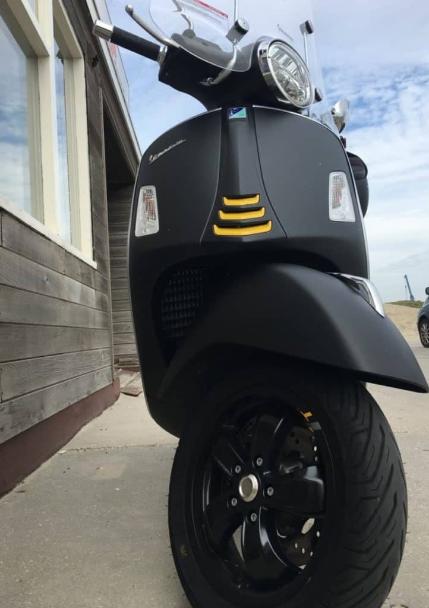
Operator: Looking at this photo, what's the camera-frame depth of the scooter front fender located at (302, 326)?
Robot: I'd say 1.36 metres.
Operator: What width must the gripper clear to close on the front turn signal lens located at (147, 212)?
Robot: Around 0.04 metres, I'd say.
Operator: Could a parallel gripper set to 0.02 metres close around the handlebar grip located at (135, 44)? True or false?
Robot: False
